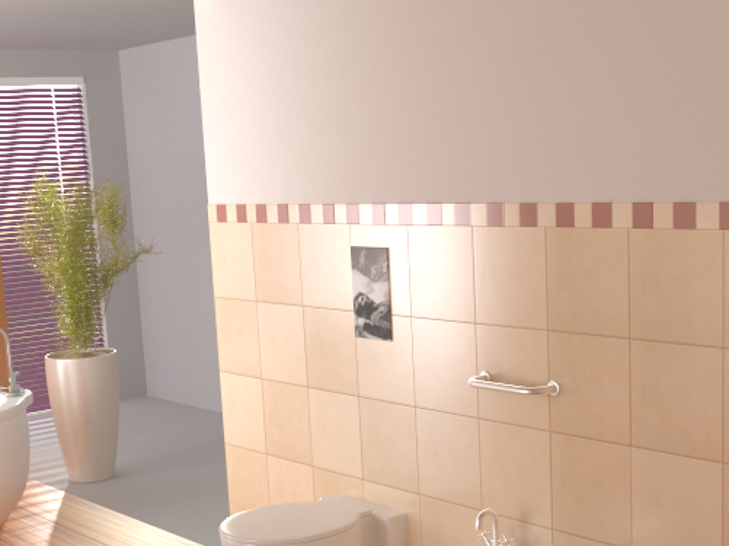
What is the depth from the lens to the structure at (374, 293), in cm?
388.3
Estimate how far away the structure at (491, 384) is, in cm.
342.5
